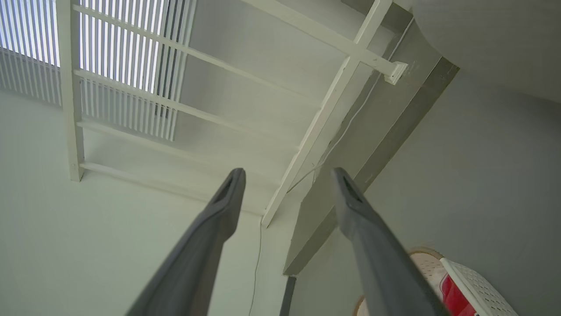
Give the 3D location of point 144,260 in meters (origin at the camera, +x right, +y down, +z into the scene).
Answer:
(-0.560, 0.429, 0.876)

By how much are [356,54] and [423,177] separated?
408 mm

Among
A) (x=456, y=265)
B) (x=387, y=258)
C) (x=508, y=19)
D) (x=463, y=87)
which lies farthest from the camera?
(x=463, y=87)

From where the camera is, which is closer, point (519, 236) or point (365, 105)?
point (519, 236)

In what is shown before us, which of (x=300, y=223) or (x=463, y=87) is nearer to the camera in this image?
(x=463, y=87)

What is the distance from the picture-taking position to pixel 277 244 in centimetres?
106.8

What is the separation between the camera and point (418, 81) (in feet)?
1.98

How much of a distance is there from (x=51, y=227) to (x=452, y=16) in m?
1.31

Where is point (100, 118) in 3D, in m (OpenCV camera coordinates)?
(-0.728, -0.152, 0.858)

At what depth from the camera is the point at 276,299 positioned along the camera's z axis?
1.03 m

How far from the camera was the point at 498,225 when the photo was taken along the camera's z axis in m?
0.38

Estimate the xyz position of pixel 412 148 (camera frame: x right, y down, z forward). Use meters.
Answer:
(0.389, -0.024, 0.635)

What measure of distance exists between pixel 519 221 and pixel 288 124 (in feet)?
2.66

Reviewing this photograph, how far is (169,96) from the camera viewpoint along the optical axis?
0.80 meters

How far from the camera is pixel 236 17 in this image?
0.79 metres

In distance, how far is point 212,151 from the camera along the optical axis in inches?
40.61

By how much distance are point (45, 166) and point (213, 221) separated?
119.5 centimetres

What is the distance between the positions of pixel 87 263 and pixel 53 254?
0.13m

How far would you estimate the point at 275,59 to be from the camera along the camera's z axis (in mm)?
875

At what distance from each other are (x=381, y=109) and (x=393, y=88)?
0.07m

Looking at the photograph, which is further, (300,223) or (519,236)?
(300,223)

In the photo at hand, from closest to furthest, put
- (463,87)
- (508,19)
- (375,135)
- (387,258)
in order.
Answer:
(387,258)
(508,19)
(463,87)
(375,135)

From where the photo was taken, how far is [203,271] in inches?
2.46
